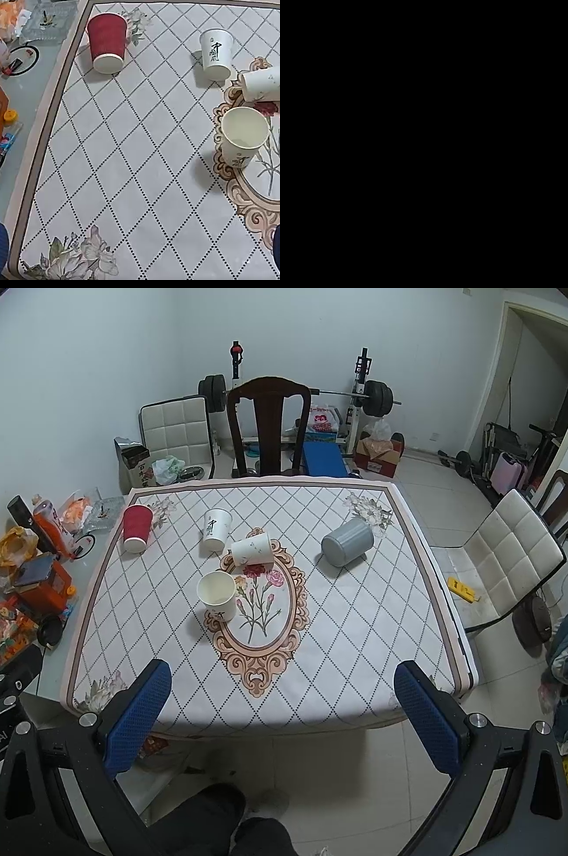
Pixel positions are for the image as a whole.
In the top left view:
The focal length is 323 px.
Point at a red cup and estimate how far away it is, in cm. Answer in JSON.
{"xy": [106, 42], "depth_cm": 62.6}
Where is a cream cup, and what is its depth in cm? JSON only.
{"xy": [243, 135], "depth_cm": 45.9}
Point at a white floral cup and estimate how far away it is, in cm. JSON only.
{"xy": [268, 82], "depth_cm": 54.3}
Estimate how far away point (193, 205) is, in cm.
49.3
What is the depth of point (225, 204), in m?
0.488
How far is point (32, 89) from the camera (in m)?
0.670
